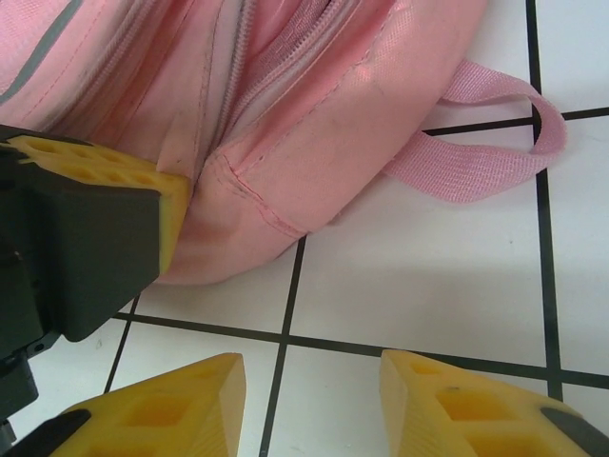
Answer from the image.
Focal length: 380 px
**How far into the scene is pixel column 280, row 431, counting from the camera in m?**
0.150 meters

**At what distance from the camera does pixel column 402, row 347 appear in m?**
0.143 meters

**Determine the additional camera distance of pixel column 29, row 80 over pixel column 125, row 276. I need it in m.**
0.020 meters

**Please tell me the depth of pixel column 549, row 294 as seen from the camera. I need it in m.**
0.129 meters

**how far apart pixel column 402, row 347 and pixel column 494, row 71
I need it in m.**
0.126 meters

